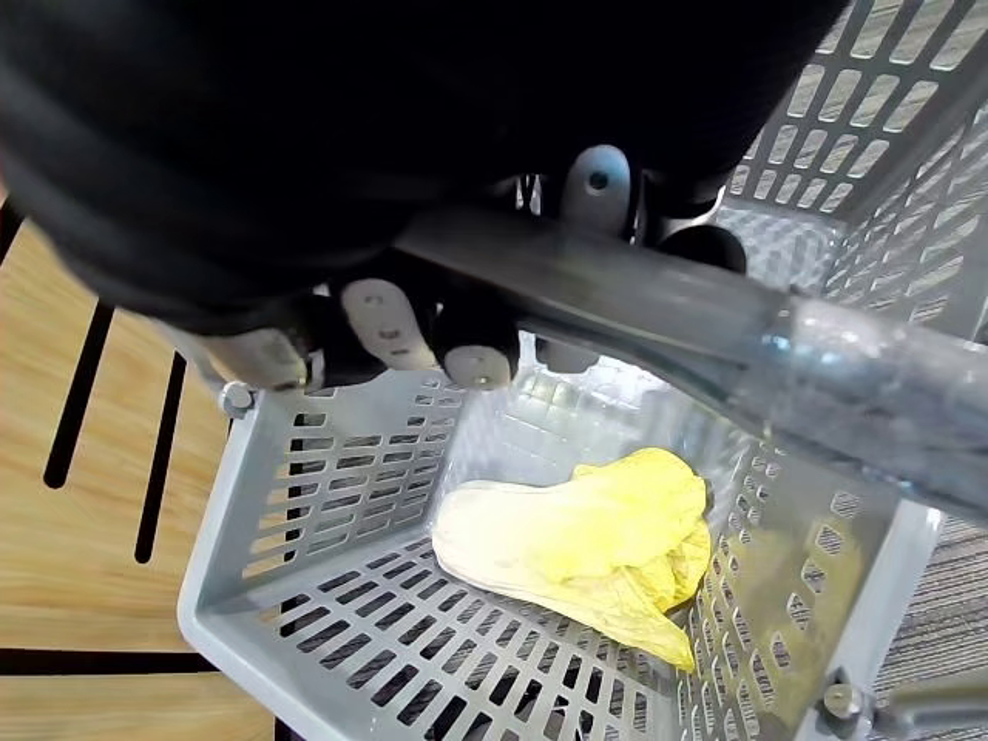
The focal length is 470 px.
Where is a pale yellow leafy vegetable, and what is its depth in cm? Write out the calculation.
Position in the image: (605, 548)
Endpoints: (557, 610), (618, 460)
Span in pixels = √((618 - 557)² + (610 - 460)²) = 162 px
True span ≈ 11.1 cm
Distance = focal length · true span / span in pixels = 470 · 11.1 / 162 = 32.2 cm
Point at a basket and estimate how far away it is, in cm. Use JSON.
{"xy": [320, 601], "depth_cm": 27.6}
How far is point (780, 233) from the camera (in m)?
0.315
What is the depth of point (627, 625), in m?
0.284
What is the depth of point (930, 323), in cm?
15.3
